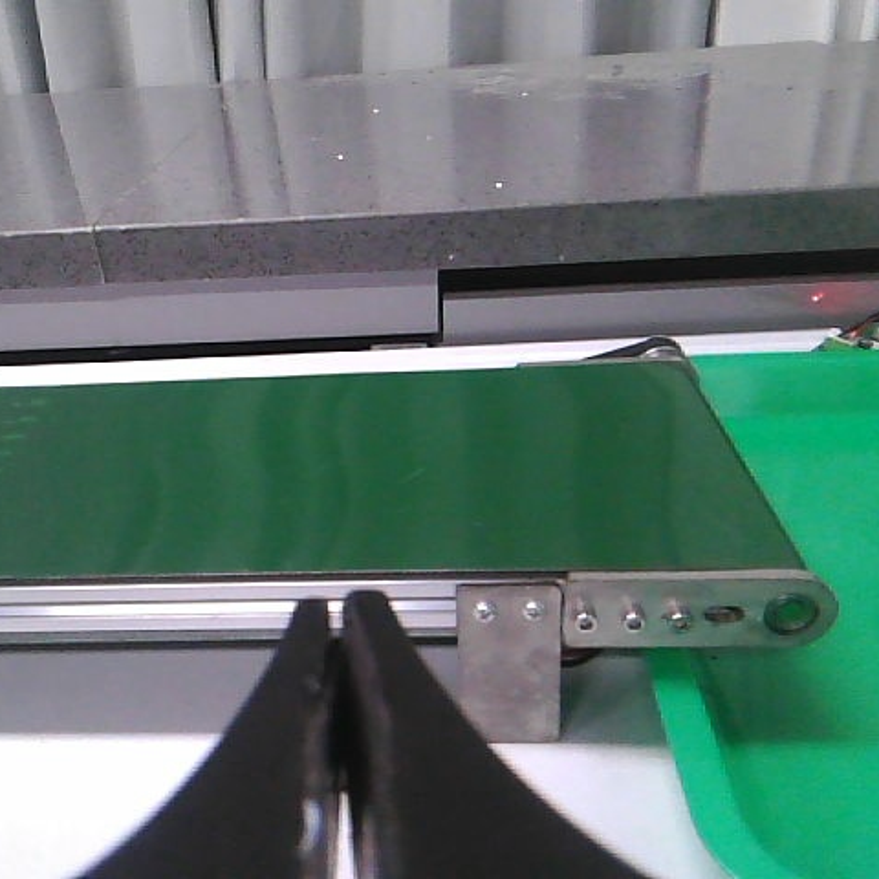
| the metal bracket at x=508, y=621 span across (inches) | 1.3 |
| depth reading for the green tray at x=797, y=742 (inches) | 12.0 |
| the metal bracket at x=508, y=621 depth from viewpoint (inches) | 11.5 |
